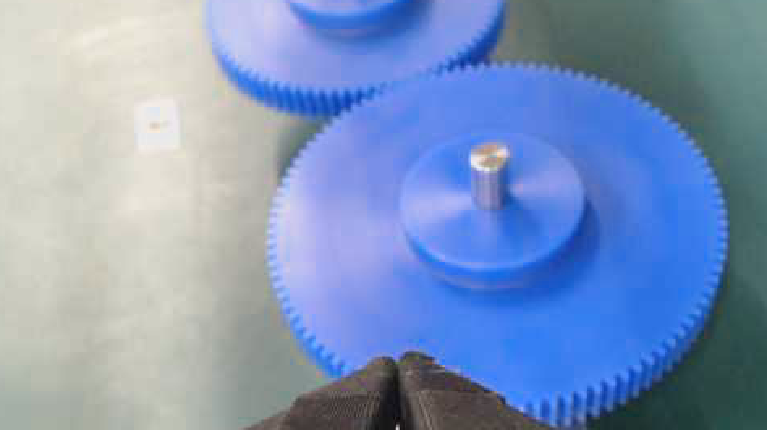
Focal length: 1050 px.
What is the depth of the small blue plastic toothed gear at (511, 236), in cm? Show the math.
Real size ~ 15.0 cm
Opposite edges: (281, 185), (718, 283)
Size in pixels = sqrt((718 - 281)**2 + (283 - 185)**2) = 448 px
Distance from the camera = focal length * real size / size in pixels = 1050 * 15.0 / 448 = 35.2 cm
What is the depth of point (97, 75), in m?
0.492
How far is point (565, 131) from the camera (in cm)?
36.9
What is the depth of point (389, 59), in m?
0.401
